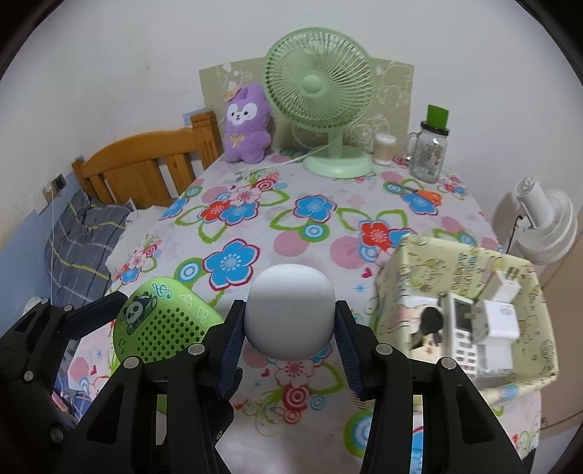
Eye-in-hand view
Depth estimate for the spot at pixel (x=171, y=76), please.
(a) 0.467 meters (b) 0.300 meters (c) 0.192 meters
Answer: (a)
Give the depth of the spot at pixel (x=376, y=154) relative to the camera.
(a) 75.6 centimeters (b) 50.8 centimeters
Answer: (b)
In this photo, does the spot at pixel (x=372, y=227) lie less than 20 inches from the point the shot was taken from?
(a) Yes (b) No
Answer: (a)
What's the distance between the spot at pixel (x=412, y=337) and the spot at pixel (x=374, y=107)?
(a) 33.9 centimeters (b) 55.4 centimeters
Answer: (b)
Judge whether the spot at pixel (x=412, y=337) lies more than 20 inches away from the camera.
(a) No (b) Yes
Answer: (a)
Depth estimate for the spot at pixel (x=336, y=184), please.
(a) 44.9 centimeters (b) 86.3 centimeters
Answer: (a)
